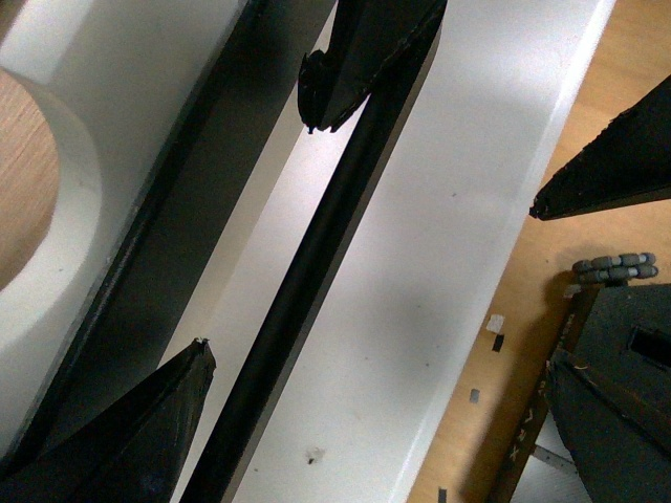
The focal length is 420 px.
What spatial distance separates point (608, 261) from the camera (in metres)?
0.784

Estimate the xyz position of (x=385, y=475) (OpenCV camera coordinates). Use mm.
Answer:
(27, 117, 224)

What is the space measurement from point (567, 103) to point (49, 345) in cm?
27.2

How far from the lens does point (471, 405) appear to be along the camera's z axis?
0.872 metres

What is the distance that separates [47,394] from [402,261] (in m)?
0.189

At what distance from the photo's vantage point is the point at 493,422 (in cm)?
86.1

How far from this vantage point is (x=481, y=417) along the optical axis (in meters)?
0.866

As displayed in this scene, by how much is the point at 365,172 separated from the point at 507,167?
0.577ft

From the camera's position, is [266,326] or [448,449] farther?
[448,449]

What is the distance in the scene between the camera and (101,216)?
0.076 m

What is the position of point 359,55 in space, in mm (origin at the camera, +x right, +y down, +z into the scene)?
(5, -43, 87)

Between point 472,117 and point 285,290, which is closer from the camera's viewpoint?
point 285,290

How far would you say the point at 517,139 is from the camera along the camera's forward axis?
0.241 metres

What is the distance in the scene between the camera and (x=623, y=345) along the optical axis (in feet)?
2.373

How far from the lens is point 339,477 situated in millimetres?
228

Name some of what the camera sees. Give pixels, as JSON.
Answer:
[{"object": "half-round notch", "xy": [42, 178]}]

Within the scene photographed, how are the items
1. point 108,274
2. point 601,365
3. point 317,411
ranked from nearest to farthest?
point 108,274 < point 317,411 < point 601,365

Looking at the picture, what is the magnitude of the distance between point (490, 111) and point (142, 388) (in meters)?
0.239
